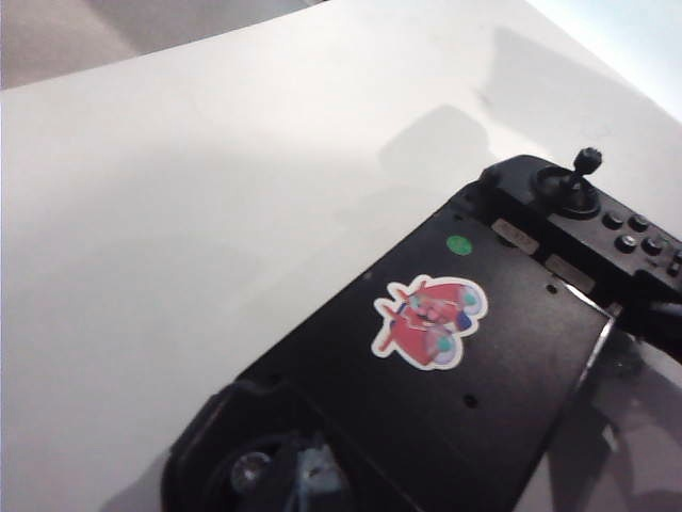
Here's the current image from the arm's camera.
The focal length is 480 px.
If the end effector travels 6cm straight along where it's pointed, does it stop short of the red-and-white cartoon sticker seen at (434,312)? yes
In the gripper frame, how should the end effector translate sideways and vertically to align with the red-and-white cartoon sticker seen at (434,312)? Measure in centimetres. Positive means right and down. (3.8, 2.0)
